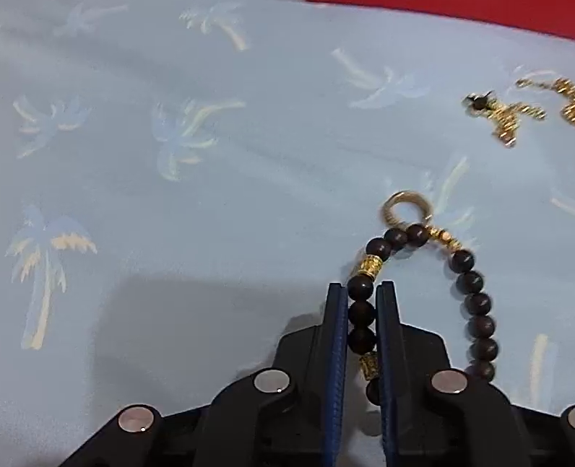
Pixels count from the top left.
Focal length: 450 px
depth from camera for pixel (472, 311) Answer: That's 13.8 cm.
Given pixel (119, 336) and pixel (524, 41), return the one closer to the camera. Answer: Pixel (119, 336) is in front.
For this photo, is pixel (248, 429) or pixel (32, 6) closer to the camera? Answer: That would be pixel (248, 429).
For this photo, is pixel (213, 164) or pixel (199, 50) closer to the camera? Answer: Pixel (213, 164), it seems.
